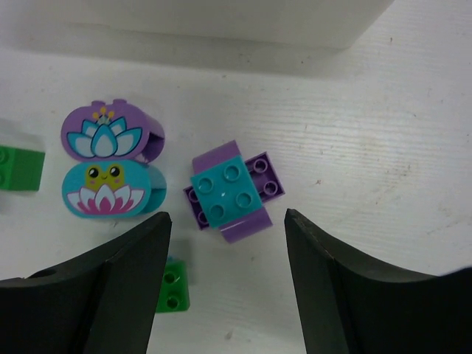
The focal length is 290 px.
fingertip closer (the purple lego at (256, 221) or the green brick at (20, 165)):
the purple lego
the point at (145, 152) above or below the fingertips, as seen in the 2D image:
above
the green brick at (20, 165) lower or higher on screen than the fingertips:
higher
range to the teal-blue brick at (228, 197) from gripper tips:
1.3 centimetres
